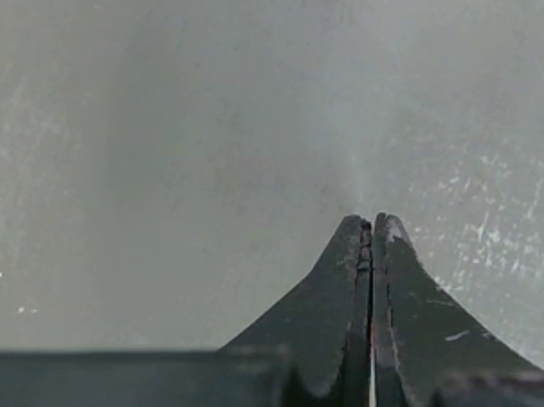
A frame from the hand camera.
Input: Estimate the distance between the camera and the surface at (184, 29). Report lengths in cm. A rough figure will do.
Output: 16 cm.
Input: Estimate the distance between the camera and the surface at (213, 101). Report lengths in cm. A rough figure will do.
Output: 16 cm.
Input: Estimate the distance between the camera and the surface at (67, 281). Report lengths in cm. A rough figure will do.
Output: 16 cm.
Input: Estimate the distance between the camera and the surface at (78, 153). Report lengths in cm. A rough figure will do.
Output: 16 cm.
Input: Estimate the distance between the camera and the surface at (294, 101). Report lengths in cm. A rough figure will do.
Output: 16 cm.
